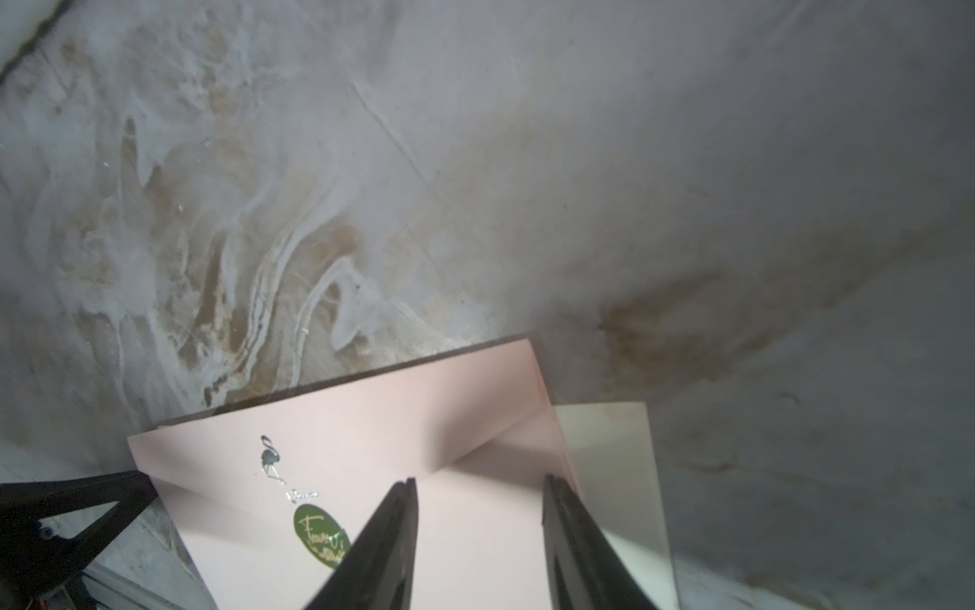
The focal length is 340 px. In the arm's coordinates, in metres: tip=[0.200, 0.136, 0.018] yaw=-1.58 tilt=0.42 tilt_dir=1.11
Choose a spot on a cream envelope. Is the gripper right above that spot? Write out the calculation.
Cream envelope: at (458, 416)
Spot straight below the gripper: (490, 478)
Error right in the picture ≈ -0.010 m
Error up in the picture ≈ 0.018 m
Picture right, in the arm's axes = (cos(yaw), sin(yaw)) = (cos(-1.58), sin(-1.58)) = (-0.009, -1.000)
Picture up, in the arm's axes = (-sin(yaw), cos(yaw)) = (1.000, -0.009)
Move = error right × picture right + error up × picture up = -0.010 × (-0.009, -1.000) + 0.018 × (1.000, -0.009) = (0.018, 0.010) m
New position = tip + move = (0.200, 0.136) + (0.018, 0.010) = (0.218, 0.146) m
Distance to move = √(0.018² + 0.010²) = 0.021 m
Lined up (within 0.02 m)? 0.021 ≥ 0.02, so no
